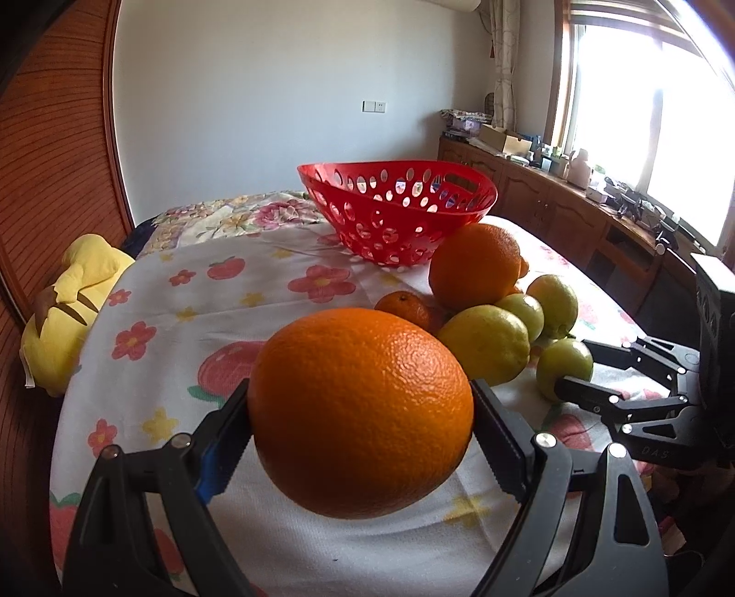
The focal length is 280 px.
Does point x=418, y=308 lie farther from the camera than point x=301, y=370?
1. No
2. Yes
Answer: 2. Yes
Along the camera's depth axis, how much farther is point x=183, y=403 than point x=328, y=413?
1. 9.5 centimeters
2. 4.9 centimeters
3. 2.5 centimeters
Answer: 1. 9.5 centimeters
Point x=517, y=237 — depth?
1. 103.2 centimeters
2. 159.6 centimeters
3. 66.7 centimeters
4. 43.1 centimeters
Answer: 4. 43.1 centimeters
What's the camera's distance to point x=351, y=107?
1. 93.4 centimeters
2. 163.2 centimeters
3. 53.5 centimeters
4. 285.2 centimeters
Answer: 2. 163.2 centimeters
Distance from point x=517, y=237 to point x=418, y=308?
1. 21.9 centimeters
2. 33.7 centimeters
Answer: 2. 33.7 centimeters
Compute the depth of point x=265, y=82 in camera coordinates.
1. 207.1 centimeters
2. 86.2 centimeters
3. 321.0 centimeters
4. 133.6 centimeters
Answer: 4. 133.6 centimeters
